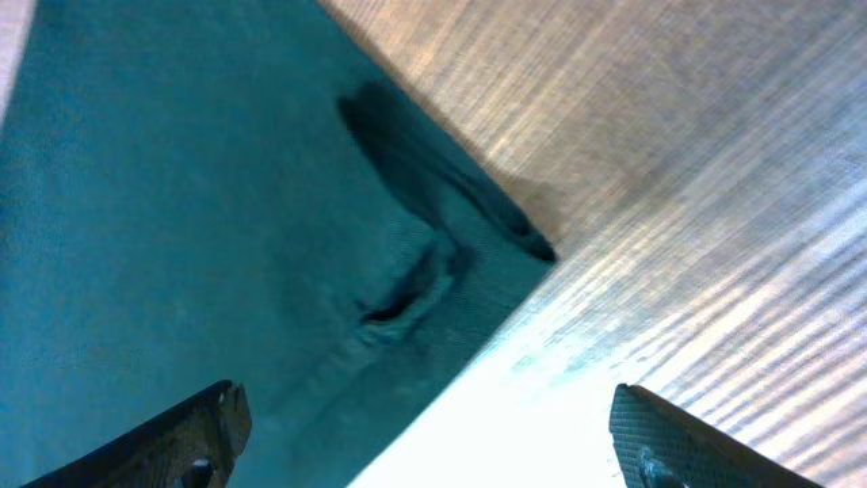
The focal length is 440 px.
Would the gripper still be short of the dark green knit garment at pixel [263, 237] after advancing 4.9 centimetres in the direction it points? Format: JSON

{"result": true}

